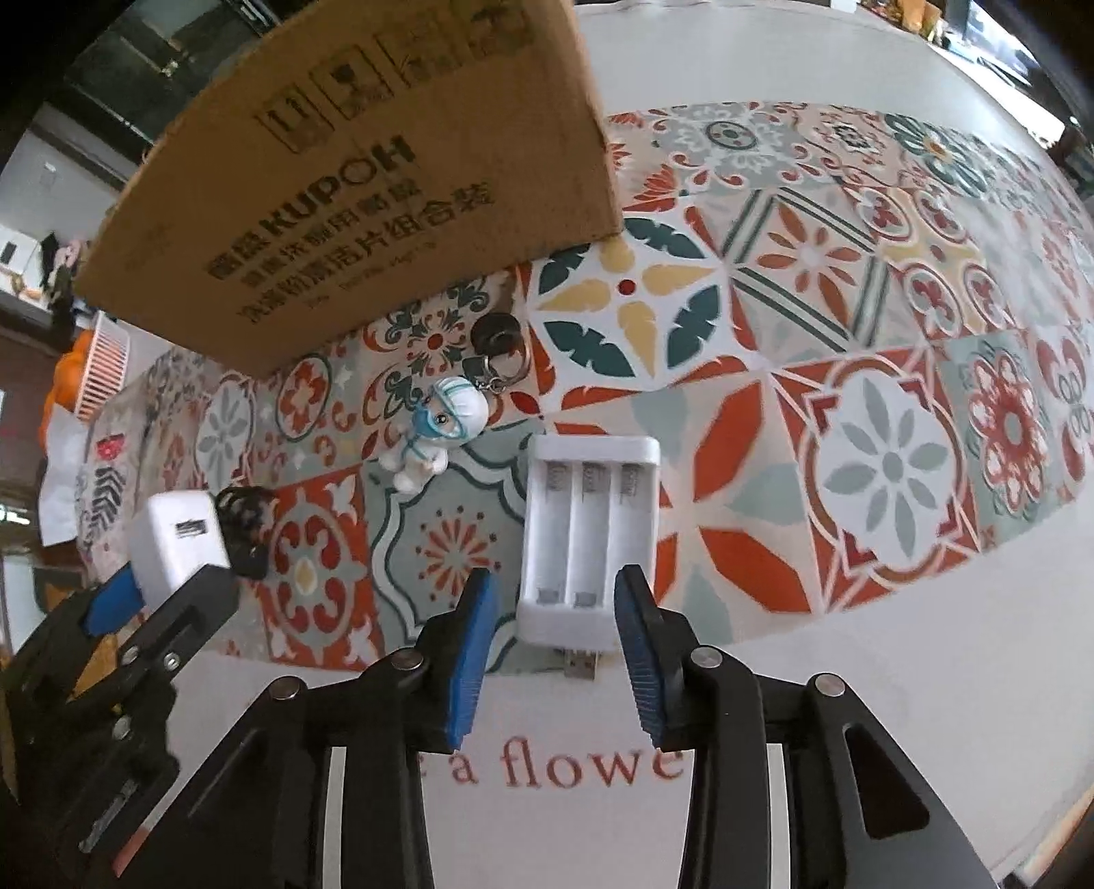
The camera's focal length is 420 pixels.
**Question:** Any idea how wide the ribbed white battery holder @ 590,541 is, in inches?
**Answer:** 1.9 in.

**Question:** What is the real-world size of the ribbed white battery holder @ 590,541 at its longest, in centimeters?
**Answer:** 7.8 cm.

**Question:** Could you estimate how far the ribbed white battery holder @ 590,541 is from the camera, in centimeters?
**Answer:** 15.2 cm.

